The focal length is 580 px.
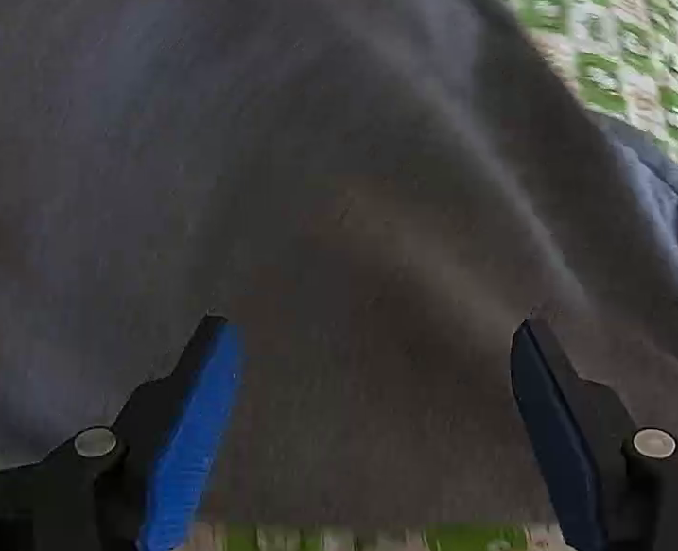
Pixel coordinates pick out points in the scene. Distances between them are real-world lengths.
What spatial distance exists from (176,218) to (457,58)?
125 millimetres

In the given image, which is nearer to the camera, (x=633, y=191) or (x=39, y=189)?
(x=39, y=189)

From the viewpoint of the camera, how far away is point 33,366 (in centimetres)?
12.5

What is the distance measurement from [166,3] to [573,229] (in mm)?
163

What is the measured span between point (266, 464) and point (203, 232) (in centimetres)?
6.2

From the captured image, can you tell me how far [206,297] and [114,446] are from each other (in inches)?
2.88

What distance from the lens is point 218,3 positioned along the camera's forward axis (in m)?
0.164

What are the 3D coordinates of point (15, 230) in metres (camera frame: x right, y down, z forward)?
(-0.080, -0.008, 0.128)

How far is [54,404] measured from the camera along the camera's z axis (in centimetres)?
12.5

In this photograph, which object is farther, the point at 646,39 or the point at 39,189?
the point at 646,39

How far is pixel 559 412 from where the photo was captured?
0.087m

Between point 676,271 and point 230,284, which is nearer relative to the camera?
point 230,284

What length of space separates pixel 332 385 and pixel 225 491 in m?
0.040

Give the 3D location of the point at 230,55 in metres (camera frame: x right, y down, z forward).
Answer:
(-0.033, -0.064, 0.162)

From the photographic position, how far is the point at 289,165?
0.531 ft

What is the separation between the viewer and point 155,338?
139 mm

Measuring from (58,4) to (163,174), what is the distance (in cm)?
6.1

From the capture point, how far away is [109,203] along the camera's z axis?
0.141 m

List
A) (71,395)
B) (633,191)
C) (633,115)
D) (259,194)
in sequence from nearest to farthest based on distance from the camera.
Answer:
(71,395) < (259,194) < (633,191) < (633,115)

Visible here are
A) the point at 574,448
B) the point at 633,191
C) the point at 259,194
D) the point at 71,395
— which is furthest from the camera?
the point at 633,191

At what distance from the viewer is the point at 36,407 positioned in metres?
0.123

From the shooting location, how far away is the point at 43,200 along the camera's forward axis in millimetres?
133

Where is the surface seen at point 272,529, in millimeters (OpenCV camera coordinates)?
(-18, 69, 145)
